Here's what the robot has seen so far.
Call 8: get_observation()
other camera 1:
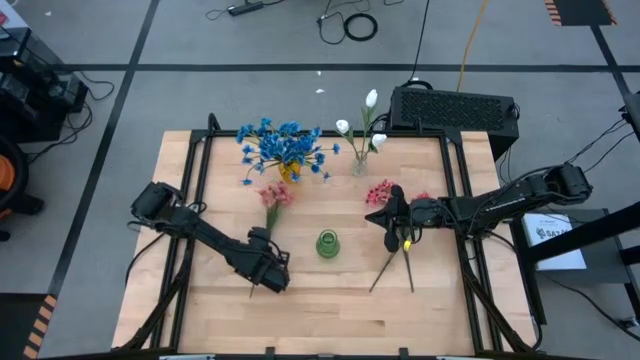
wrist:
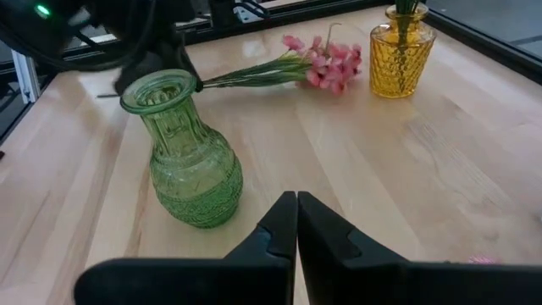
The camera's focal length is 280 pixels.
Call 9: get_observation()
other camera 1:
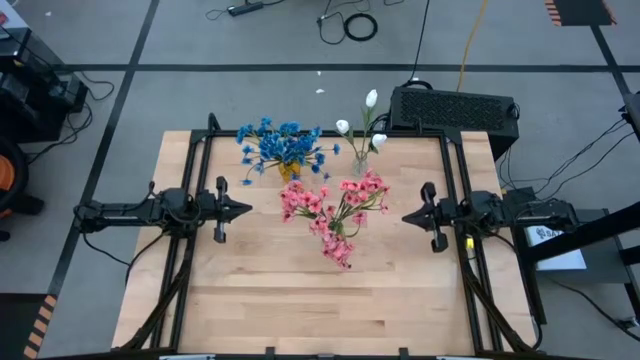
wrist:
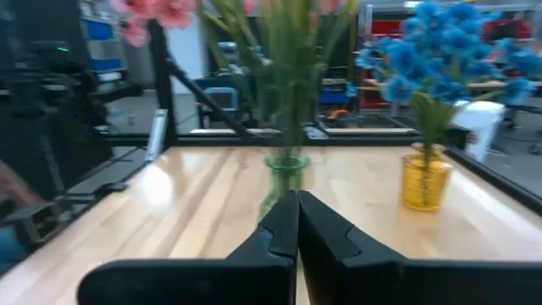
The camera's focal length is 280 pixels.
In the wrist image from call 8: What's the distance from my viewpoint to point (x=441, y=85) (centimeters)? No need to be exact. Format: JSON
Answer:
{"result_cm": 37}
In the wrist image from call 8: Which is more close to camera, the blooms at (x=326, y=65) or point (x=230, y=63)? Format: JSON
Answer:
{"result": "blooms at (x=326, y=65)"}
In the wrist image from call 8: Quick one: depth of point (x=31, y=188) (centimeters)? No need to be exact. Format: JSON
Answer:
{"result_cm": 32}
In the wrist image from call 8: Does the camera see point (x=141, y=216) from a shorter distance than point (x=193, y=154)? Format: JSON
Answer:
{"result": false}
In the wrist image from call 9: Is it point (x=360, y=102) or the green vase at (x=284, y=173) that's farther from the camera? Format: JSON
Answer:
{"result": "point (x=360, y=102)"}
